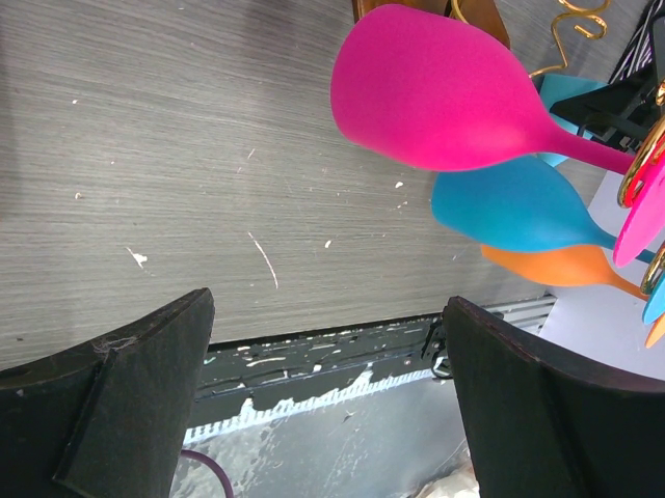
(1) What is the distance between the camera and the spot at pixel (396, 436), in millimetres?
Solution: About 747 millimetres from the camera.
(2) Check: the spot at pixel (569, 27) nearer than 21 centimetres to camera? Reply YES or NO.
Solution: NO
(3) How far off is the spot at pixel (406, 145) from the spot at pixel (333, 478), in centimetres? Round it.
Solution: About 65 centimetres, straight-line.
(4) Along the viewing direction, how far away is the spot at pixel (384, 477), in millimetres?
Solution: Roughly 801 millimetres from the viewpoint.
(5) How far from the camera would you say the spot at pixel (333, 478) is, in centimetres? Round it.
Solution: 69 centimetres or so.
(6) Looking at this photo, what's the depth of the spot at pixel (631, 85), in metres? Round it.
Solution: About 0.43 metres from the camera.
